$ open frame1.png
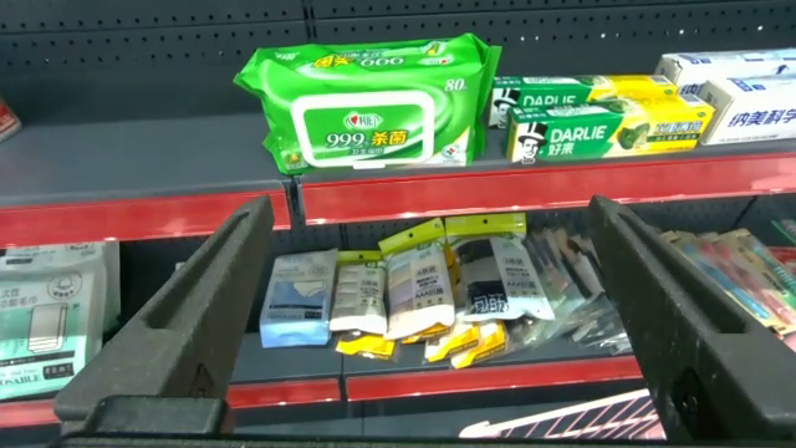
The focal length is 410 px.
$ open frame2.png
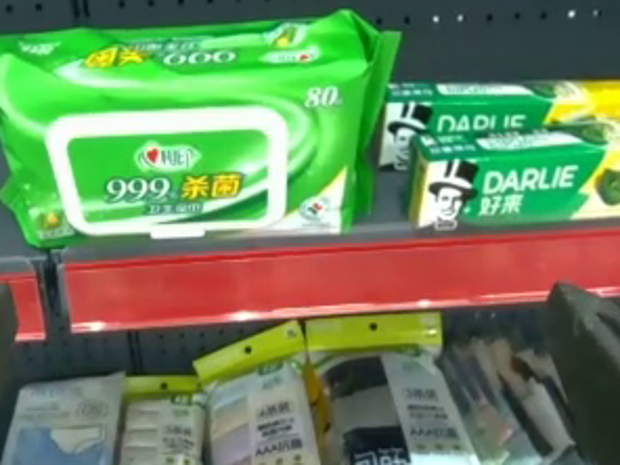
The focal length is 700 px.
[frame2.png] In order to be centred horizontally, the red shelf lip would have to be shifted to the left.
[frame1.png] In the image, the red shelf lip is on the right.
